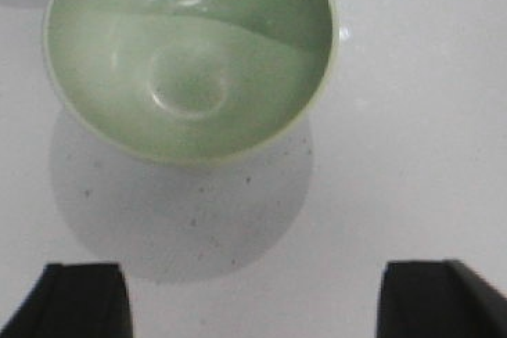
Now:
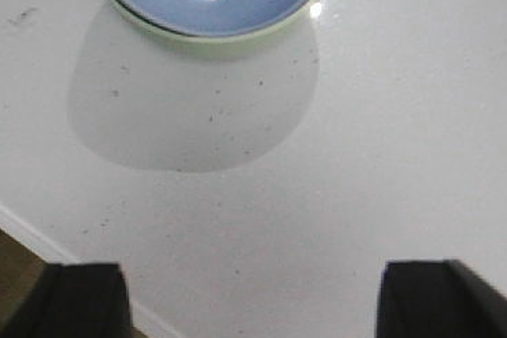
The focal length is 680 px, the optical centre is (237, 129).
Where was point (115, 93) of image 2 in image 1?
[88, 194]
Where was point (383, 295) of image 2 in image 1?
on the gripper
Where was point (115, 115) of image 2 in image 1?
[88, 221]
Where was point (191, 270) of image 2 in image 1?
out of view
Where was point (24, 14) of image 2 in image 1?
out of view
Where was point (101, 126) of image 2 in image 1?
[73, 235]
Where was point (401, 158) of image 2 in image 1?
hidden
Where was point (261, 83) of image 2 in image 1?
[248, 179]
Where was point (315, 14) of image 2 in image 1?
hidden
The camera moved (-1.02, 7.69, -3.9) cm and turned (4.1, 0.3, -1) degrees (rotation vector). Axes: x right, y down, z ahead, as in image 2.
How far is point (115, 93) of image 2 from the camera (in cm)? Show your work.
In image 1: (88, 194)
Lens distortion: small
Corrected for the turn = (88, 194) rotated by (-4.1, -0.3, 1) degrees = (81, 241)
Disparity in y = 241 - 93 = 148 px
Pixels from centre = 241 - 129 = 112 px
Depth = (focal length * move down - pixels from centre * move ahead) / disparity = (680 * 7.69 - 112 * (-3.9)) / 148 = (5229.2 - (-436.8)) / 148 = 5666 / 148 = 38.3 cm
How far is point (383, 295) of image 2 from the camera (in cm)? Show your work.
In image 1: it moves with the camera, so can't triangulate
Depth by eye ~ 10.9 cm
